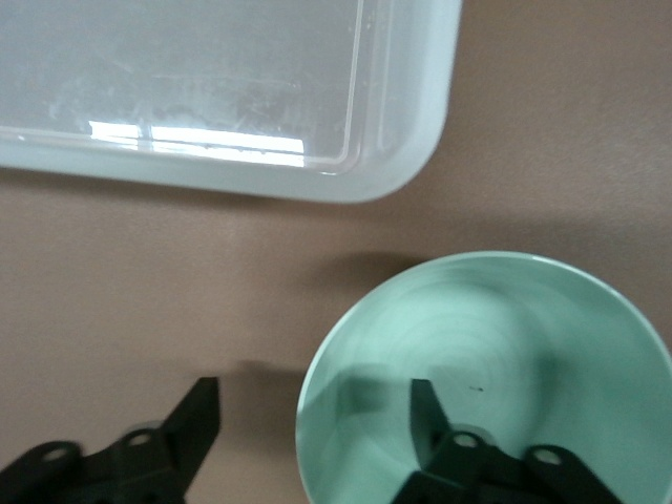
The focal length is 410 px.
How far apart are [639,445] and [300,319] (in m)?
0.127

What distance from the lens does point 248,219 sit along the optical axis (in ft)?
0.548

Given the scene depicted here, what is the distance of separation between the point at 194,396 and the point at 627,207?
0.181 meters

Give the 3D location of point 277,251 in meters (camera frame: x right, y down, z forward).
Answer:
(-0.025, -0.002, 0.168)

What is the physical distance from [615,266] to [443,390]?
0.287 feet

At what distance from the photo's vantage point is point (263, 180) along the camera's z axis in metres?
0.091

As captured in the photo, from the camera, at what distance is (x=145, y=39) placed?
0.523 ft

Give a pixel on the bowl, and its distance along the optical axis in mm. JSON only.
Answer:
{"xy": [505, 337], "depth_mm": 168}

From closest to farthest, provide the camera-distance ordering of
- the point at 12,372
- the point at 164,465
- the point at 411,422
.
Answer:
the point at 164,465 → the point at 411,422 → the point at 12,372

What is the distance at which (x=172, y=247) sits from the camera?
0.554 ft

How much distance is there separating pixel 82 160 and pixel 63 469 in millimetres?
85

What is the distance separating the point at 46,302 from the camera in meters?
0.173

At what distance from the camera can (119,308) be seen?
0.566ft

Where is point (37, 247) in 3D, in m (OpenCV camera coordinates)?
(-0.127, -0.004, 0.170)

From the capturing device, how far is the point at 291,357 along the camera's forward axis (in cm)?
17.4

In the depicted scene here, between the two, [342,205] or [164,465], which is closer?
[164,465]

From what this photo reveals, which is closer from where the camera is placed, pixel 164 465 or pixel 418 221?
pixel 164 465

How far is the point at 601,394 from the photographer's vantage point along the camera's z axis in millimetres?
148
